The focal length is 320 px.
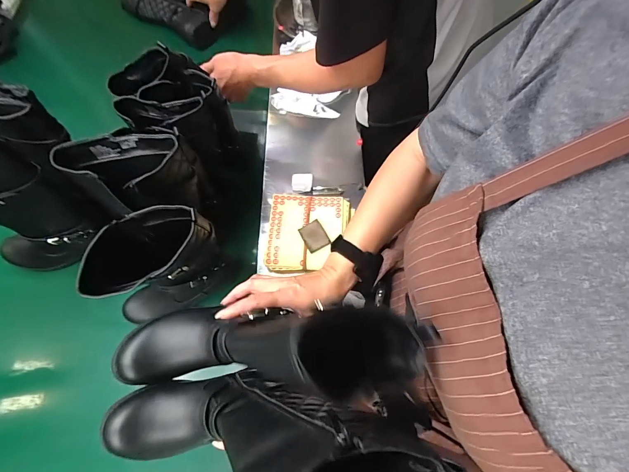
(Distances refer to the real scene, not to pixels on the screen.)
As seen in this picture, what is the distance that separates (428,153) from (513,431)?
29.3 centimetres

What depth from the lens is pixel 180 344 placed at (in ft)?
1.208

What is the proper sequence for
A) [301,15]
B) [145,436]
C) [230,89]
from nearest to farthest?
[145,436] → [230,89] → [301,15]

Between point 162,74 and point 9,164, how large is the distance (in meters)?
0.255

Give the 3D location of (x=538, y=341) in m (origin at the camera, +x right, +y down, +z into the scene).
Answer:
(0.142, 0.067, 0.201)

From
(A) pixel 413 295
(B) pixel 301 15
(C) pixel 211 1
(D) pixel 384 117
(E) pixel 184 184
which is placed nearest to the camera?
(A) pixel 413 295

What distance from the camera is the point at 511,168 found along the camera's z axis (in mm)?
231

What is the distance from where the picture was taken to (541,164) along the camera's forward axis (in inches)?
8.34

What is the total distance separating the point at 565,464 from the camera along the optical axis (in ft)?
0.591

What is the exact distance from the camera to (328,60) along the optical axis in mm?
508

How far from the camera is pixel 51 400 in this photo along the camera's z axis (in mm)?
664

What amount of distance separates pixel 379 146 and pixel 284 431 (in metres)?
0.712

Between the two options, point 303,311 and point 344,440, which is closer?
point 344,440

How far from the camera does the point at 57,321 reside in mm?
696

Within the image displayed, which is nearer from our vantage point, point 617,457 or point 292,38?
point 617,457

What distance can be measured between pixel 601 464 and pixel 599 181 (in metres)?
0.158

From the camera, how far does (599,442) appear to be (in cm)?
17.6

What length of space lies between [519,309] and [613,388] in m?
0.059

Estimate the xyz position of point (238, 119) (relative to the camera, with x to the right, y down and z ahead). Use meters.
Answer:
(-0.361, -0.554, 1.500)

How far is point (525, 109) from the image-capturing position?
233 mm

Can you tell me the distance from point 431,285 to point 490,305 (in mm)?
46

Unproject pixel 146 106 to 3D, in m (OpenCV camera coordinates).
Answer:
(-0.277, -0.214, 0.523)

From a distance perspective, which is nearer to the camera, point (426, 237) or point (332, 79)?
point (426, 237)
